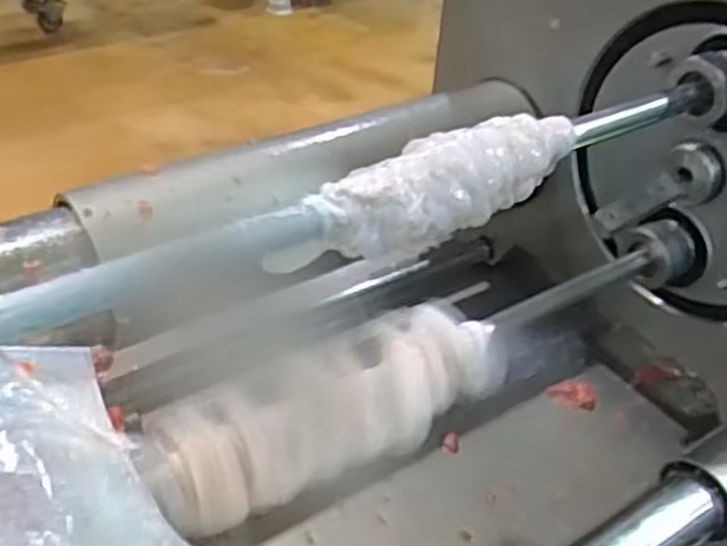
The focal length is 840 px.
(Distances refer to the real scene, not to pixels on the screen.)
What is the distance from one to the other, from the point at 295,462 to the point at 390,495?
0.220 metres

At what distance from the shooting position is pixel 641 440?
31.28 inches

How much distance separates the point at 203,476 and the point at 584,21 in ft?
1.618

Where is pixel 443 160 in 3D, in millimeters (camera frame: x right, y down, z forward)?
(45, -64, 478)

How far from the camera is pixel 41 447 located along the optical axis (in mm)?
390

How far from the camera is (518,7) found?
0.773 m

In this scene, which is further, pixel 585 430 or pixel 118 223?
pixel 585 430

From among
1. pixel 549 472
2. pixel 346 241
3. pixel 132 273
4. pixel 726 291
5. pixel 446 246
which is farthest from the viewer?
pixel 446 246

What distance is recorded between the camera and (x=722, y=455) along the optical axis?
2.148ft

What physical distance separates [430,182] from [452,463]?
0.353 meters

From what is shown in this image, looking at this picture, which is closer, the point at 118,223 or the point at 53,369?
the point at 53,369

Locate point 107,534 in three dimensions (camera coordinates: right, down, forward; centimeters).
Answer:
(-10.7, 11.0, 35.8)

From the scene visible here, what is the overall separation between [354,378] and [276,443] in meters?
0.068

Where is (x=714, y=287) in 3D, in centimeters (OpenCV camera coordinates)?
(28.7, 1.2, 68.3)

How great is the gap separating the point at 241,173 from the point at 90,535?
364mm

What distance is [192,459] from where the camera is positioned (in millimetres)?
486

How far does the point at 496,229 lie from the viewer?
896 mm

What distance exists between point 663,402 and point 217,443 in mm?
509

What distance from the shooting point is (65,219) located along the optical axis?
0.607 meters

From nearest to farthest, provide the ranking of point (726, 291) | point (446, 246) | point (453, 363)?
point (453, 363) < point (726, 291) < point (446, 246)

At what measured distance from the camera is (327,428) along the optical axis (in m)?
0.530

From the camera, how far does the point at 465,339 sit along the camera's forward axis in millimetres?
590

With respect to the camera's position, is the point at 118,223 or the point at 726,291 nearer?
the point at 118,223
